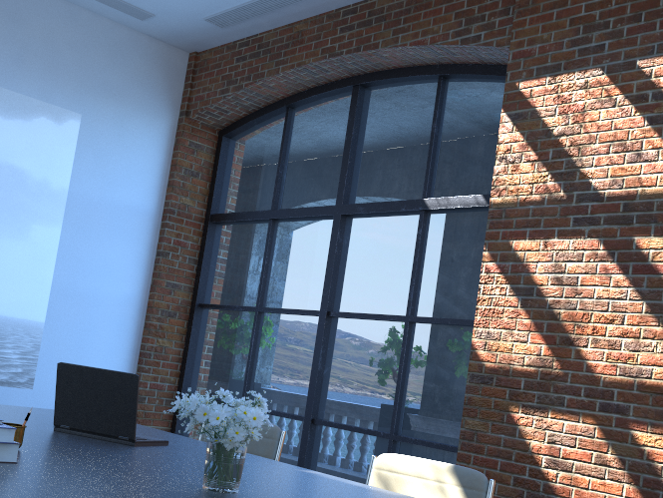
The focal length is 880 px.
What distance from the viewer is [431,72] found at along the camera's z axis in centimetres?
652

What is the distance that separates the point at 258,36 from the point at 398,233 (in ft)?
7.46

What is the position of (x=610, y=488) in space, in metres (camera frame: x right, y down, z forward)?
(1.40, 1.20, 4.42)

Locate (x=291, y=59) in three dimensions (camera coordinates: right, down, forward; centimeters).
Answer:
(-32, -152, 718)

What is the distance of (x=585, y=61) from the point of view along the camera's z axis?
508 cm

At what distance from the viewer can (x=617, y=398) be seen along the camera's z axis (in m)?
4.50

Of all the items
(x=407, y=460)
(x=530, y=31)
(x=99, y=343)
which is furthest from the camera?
(x=99, y=343)

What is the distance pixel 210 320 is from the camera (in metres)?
8.03

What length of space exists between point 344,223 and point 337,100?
43.2 inches

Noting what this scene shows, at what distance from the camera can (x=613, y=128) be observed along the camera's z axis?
4857mm

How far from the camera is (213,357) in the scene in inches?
310

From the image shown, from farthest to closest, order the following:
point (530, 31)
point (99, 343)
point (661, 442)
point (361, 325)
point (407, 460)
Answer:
point (99, 343), point (361, 325), point (530, 31), point (661, 442), point (407, 460)

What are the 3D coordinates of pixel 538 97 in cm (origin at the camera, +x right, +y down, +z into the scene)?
(122, -89, 527)

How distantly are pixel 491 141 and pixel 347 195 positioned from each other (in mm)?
1359

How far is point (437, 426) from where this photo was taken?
5.90m

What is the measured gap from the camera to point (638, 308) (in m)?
4.52

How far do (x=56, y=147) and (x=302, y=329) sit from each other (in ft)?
8.46

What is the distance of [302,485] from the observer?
2977 millimetres

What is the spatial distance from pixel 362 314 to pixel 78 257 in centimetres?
261

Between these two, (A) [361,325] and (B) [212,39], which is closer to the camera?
(A) [361,325]

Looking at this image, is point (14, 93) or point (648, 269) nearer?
point (648, 269)

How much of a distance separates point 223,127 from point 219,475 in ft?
20.1

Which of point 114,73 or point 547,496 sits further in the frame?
point 114,73
